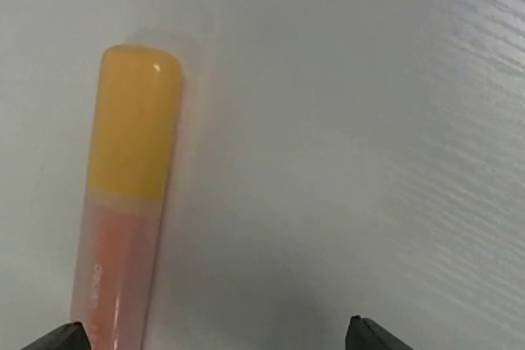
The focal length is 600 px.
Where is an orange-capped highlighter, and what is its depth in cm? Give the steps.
Location: (140, 78)
Endpoints: (80, 227), (157, 237)
Size in pixels = √((157 − 80)² + (237 − 227)²) = 78 px
Real size ≈ 2.3 cm
Depth = focal length × real size / size in pixels = 600 × 2.3 / 78 = 17.7 cm
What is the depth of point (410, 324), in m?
0.170
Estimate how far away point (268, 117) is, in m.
0.173
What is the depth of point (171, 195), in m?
0.184
